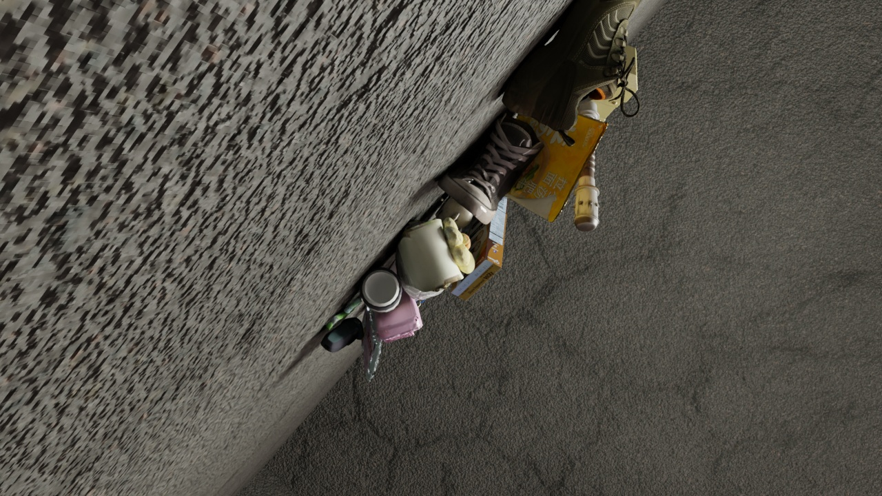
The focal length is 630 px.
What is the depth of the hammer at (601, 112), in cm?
108.0
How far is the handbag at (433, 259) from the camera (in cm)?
101.6
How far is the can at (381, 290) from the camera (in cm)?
100.9
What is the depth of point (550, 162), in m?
0.949
